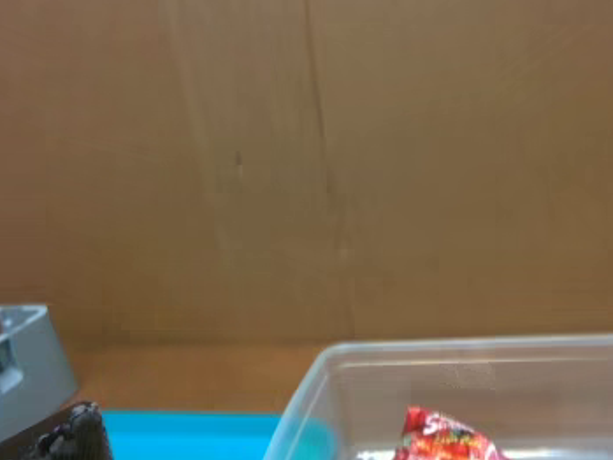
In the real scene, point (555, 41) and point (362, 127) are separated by 21.1 cm, point to point.
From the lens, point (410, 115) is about 58.6 cm away.
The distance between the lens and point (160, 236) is 71.9 cm.
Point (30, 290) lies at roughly 80.3 cm from the camera.
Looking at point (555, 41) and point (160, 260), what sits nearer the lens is point (555, 41).
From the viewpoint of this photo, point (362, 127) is 60.5 cm away.
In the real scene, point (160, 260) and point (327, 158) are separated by 25.4 cm, point to point.
